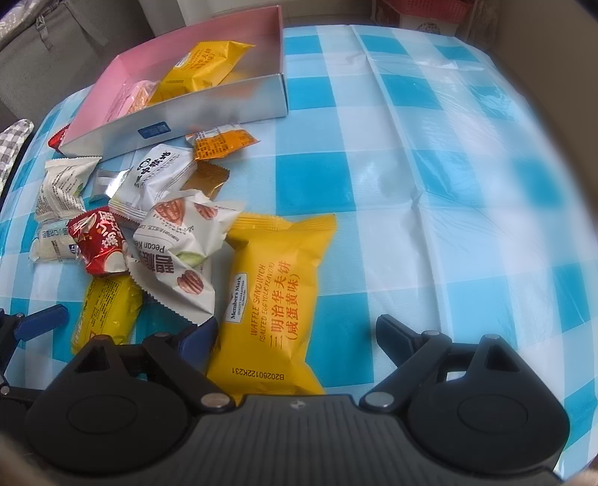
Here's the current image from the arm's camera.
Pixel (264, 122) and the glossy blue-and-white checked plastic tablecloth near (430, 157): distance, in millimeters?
145 millimetres
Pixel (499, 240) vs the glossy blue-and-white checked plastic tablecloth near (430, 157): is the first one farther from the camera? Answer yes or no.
no
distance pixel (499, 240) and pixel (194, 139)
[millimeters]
263 millimetres
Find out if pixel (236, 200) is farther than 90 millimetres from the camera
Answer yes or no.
yes
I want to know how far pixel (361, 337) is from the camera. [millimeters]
159 millimetres
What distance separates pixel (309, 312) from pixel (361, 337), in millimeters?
57 millimetres
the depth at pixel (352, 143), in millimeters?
210 millimetres
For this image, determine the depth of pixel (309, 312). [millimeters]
119 millimetres
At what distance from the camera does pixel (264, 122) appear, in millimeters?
226 millimetres
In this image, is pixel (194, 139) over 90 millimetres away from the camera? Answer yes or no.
yes
